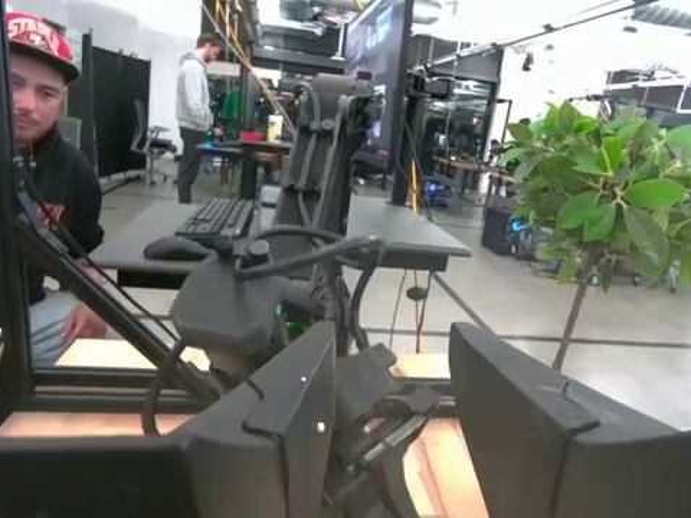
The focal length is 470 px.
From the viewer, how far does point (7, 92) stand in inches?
18.49

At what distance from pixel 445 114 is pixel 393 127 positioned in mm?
4920

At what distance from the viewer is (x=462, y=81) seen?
5214mm

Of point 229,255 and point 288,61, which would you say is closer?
point 229,255

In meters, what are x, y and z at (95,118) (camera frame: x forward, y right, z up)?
(4.766, -2.532, 1.426)

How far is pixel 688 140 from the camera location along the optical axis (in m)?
0.420

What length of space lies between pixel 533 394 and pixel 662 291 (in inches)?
214.21

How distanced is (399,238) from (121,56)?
4.958 metres

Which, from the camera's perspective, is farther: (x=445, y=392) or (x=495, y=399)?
(x=445, y=392)

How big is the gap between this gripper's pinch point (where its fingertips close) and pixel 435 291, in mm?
3805

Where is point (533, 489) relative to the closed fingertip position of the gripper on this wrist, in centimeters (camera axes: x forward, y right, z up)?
(-4.0, 1.5, -1.5)

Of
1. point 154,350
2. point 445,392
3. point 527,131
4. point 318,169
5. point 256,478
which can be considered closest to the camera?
point 256,478

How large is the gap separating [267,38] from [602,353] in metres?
4.124

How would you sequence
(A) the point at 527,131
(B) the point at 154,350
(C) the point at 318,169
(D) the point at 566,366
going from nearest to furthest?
(C) the point at 318,169 → (A) the point at 527,131 → (B) the point at 154,350 → (D) the point at 566,366

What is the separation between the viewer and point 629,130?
0.432 metres

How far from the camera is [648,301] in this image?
163.67 inches

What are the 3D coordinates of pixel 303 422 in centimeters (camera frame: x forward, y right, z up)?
(6.5, -0.6, -2.3)

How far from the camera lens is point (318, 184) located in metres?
0.411

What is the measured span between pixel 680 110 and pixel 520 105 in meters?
1.576

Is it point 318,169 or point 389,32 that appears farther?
point 389,32

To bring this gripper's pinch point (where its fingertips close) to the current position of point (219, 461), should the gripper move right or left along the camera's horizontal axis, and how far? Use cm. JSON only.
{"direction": "left", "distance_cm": 2.2}

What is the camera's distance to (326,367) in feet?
0.275

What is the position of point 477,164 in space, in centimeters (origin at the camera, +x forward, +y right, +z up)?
(544.2, 154.9, 110.6)

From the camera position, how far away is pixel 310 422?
0.071 m

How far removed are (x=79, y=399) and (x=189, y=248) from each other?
428mm

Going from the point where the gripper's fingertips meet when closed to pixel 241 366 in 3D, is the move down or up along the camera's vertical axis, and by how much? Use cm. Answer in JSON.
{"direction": "down", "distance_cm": 4.7}

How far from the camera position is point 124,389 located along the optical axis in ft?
1.968
